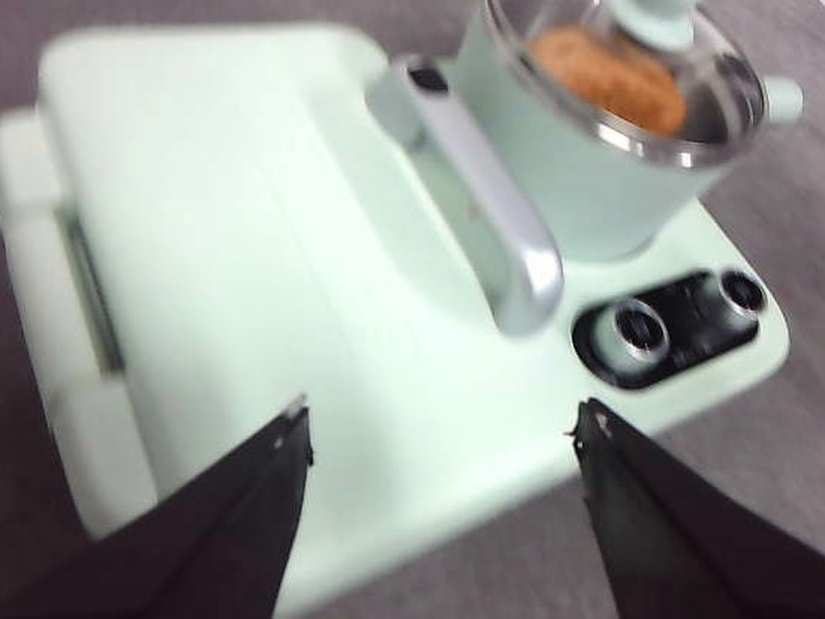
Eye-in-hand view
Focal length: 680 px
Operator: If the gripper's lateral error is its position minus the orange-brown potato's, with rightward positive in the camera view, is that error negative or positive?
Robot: negative
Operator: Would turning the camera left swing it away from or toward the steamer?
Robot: away from
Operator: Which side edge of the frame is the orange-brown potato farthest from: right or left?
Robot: left
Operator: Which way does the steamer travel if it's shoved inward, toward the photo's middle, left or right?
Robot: left
